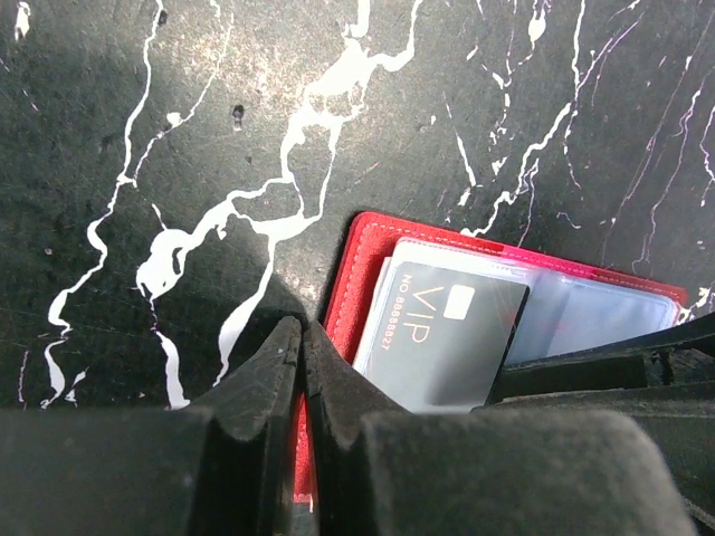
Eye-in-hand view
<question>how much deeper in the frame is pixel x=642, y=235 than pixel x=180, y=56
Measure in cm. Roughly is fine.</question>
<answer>9 cm.</answer>
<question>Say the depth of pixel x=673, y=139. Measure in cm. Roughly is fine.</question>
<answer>19 cm.</answer>
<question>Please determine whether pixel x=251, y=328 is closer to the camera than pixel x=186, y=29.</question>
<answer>No.</answer>
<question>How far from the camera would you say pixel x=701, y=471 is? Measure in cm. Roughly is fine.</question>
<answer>13 cm.</answer>
